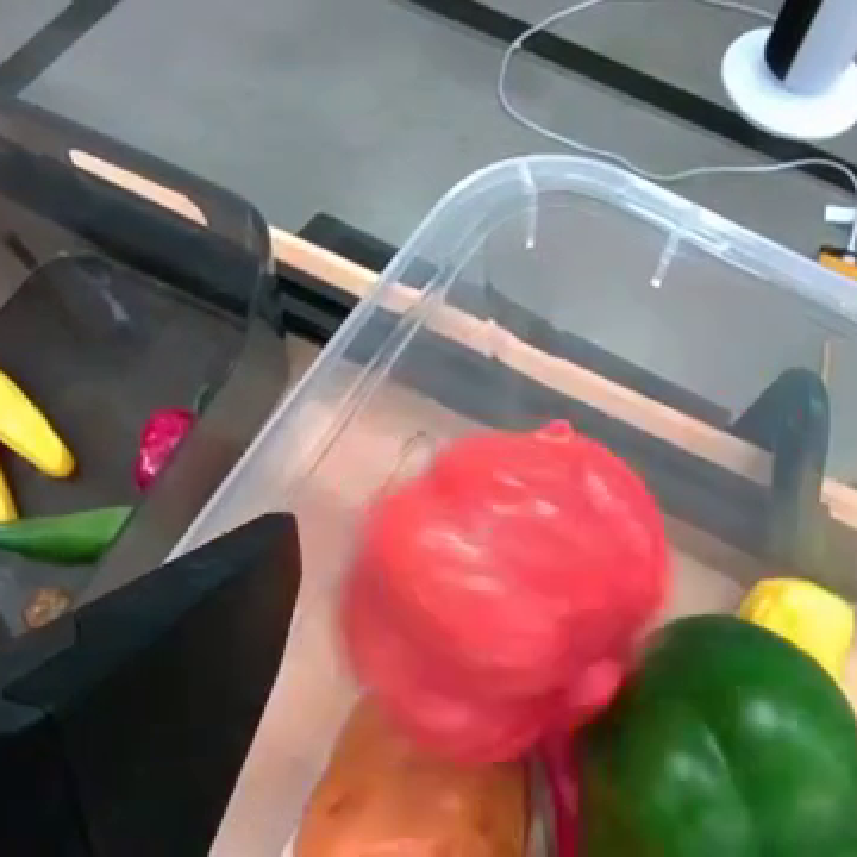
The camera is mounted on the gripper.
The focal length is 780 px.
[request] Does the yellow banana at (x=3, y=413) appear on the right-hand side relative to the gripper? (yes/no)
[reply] no
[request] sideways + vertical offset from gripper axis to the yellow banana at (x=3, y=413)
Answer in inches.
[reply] left: 8.0 in; down: 1.6 in
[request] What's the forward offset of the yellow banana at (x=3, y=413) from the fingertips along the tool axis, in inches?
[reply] about 6.7 in
